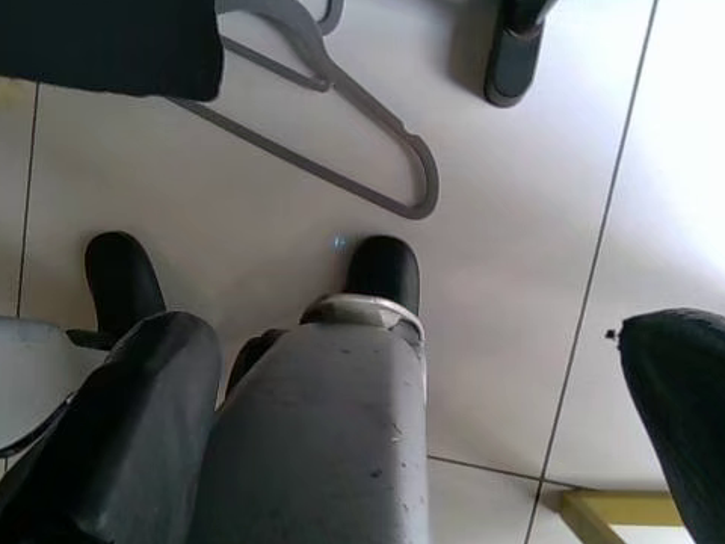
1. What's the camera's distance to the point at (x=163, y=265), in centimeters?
60
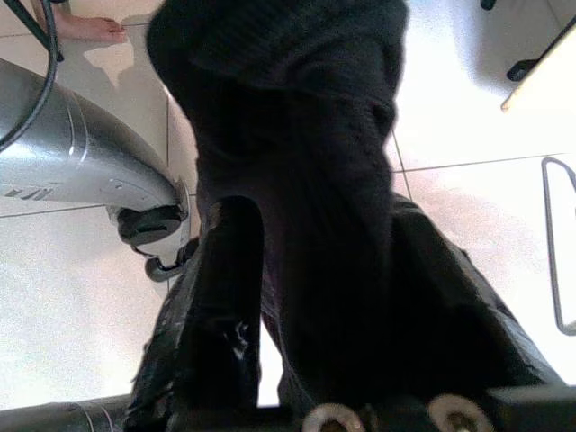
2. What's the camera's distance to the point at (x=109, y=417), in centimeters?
30
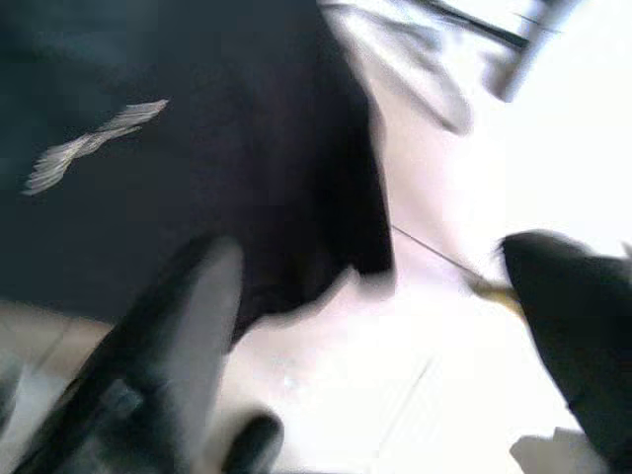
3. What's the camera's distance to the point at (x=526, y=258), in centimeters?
9
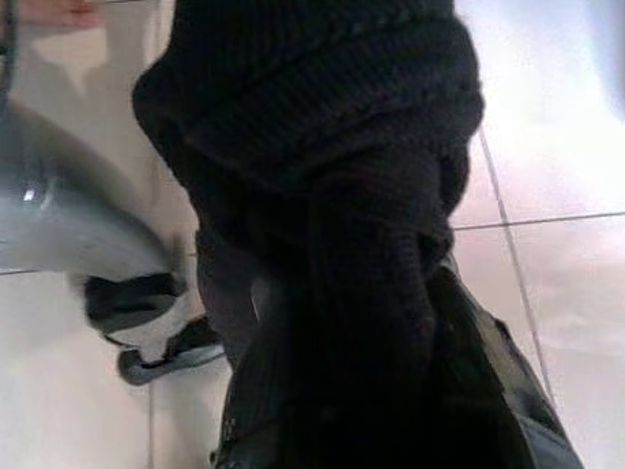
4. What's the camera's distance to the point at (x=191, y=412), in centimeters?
76
